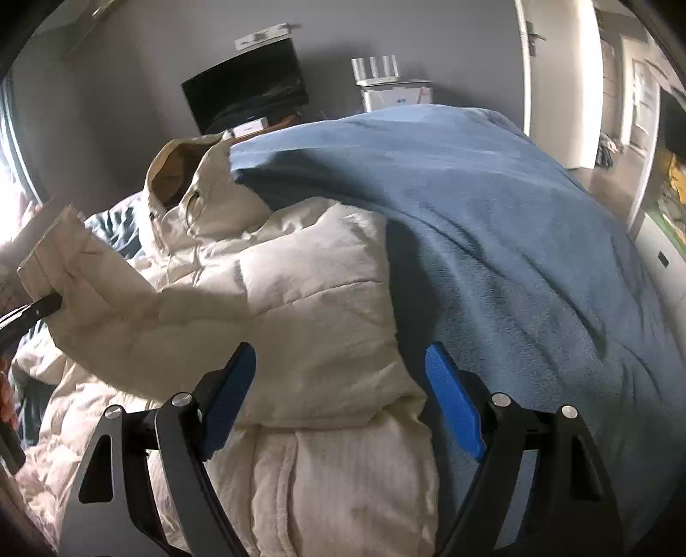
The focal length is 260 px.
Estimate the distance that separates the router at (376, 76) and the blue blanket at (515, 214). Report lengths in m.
approximately 1.511 metres

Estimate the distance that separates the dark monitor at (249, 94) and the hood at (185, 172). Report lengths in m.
approximately 1.223 metres

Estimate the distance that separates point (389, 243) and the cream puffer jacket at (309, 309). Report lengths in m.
approximately 0.138 metres

